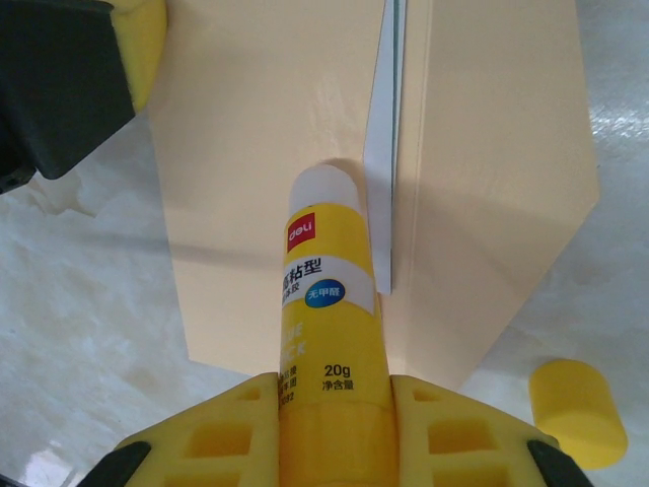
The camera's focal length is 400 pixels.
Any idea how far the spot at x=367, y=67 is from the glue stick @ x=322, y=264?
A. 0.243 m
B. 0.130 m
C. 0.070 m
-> C.
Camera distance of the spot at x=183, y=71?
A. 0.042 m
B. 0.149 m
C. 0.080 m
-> B.
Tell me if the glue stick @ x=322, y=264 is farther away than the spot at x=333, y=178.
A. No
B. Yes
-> A.
